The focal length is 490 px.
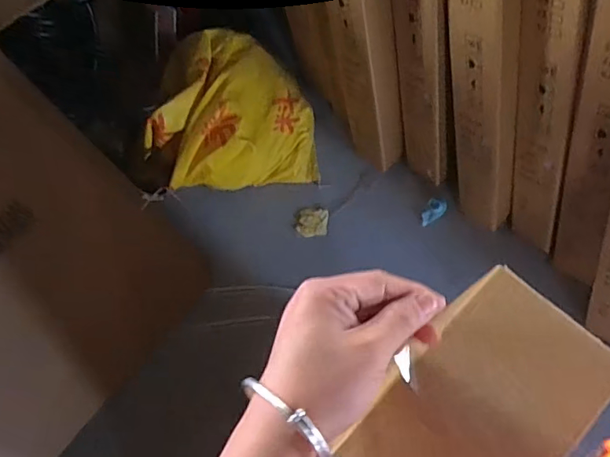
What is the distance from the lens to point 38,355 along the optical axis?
1053mm

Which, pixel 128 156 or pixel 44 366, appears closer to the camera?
pixel 44 366

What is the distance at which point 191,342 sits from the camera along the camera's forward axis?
1.251 meters

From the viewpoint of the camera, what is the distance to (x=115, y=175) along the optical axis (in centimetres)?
100.6

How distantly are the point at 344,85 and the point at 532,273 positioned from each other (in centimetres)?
66.4

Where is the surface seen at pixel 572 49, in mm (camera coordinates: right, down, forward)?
(420, -281, 773)

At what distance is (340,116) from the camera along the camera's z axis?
4.323 ft

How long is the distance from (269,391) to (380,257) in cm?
106.4

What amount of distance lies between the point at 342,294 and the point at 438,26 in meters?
0.761

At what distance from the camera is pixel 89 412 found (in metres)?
1.143

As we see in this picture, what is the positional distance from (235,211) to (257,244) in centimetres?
10.3

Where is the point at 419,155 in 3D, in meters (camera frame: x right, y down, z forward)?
(0.291, -0.187, 1.252)

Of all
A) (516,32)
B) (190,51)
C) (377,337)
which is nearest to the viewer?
(377,337)

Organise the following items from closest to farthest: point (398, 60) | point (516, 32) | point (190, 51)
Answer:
point (516, 32) → point (398, 60) → point (190, 51)

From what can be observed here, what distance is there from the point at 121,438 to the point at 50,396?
0.209 m

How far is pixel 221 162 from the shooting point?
1.173 meters

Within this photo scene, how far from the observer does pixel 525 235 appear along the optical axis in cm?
122.3

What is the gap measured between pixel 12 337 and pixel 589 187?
1193 mm

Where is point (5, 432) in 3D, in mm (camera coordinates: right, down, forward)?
(-633, 431, 1031)

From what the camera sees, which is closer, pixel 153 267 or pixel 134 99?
pixel 153 267

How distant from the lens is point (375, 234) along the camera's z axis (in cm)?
130.3

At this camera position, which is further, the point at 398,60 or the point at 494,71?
the point at 398,60

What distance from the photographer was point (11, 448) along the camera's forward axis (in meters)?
1.047
